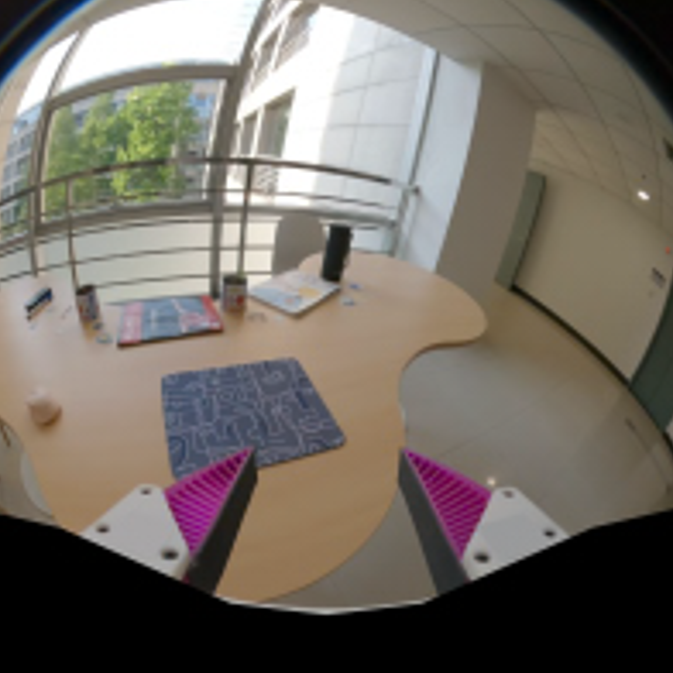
Depth reading at the patterned blue mat located at [252, 406] (inches)? About 20.8 in from the camera.
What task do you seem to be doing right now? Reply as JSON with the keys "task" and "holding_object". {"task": "unclear, possibly about to handle items on the desk", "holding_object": false}
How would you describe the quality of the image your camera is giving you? It is a soft, low-resolution fisheye view with bright daylight coming through the windows.
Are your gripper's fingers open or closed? Your gripper's fingers are open, with a wide gap between them.
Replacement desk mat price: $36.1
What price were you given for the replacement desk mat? $36.1
Let me know the depth of the spot located at [115, 389]. Use inches. Close to 18.5 in.
